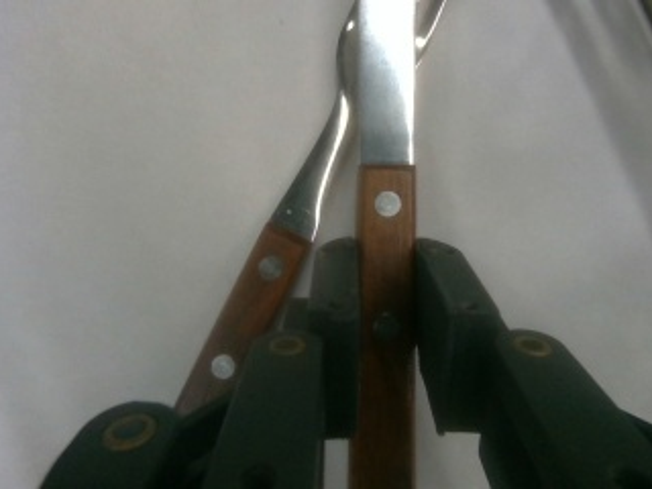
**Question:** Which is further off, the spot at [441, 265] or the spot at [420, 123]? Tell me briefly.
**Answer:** The spot at [420, 123].

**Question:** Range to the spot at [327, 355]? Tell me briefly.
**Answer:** Maybe 6.8cm.

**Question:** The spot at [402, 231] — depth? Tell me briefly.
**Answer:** 8.8cm or so.

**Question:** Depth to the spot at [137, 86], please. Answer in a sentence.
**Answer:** That's 12.6cm.

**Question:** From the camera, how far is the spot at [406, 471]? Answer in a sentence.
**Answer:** The depth is 8.4cm.

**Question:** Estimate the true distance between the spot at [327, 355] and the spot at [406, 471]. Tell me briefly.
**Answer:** Around 3.5cm, point to point.

